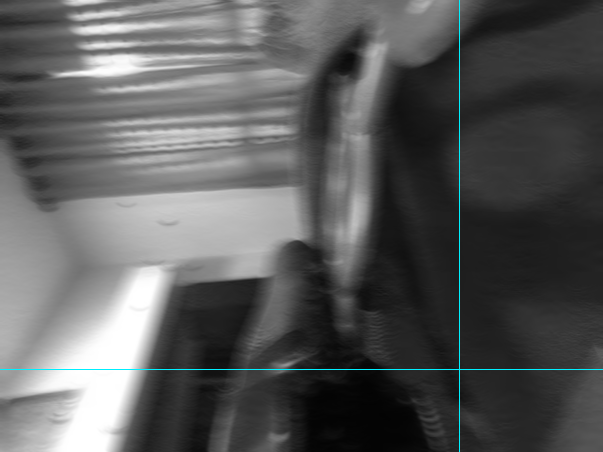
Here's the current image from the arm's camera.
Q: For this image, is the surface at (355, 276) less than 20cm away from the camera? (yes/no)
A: yes
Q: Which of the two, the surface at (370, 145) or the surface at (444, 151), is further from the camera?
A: surface at (444, 151)
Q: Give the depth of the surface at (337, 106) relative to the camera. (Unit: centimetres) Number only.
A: 8.1
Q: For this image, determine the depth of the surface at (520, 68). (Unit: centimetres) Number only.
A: 9.5
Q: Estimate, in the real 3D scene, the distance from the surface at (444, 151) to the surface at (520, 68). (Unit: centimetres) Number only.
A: 2.7
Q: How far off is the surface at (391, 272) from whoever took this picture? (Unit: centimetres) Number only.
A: 7.7
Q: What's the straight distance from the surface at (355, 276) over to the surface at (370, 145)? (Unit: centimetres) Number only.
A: 2.3
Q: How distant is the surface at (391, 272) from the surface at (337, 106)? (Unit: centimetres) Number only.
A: 3.7
